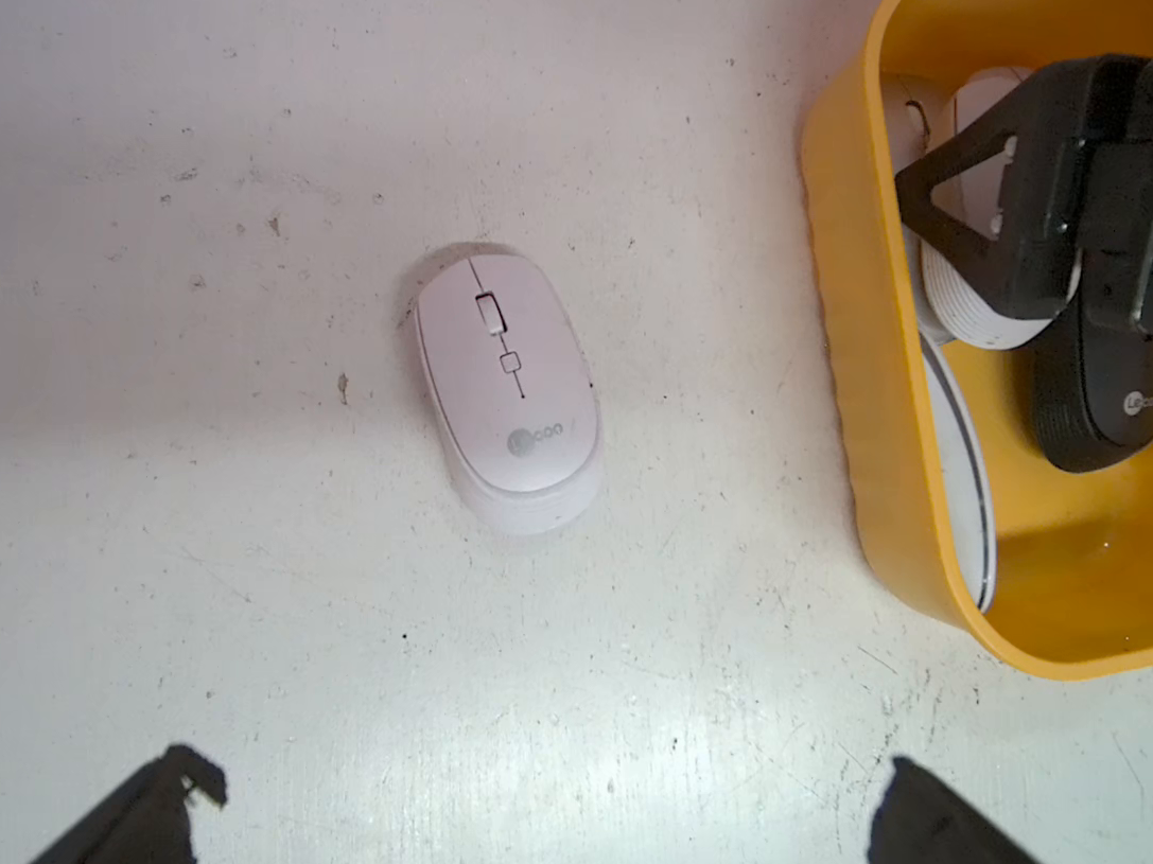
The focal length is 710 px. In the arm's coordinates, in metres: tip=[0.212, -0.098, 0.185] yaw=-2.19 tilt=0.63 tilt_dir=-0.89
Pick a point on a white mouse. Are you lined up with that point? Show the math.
White mouse: pixel (502, 358)
Going straight down, the gripper lands at: (436, 615)
Error right in the picture ≈ 0.020 m
Error up in the picture ≈ 0.086 m
Picture right, in the arm's axes = (cos(yaw), sin(yaw)) = (cos(-2.19), sin(-2.19)) = (-0.580, -0.814)
Picture up, in the arm's axes = (-sin(yaw), cos(yaw)) = (0.814, -0.580)
Move = error right · picture right + error up · picture up = 0.020 · (-0.580, -0.814) + 0.086 · (0.814, -0.580) = (0.058, -0.066) m
Target = tip + move = (0.212, -0.098) + (0.058, -0.066) = (0.270, -0.164) m
Length of the move = √(0.058² + (-0.066)²) = 0.088 m
Lined up (within 0.02 m)? 0.088 ≥ 0.02, so no
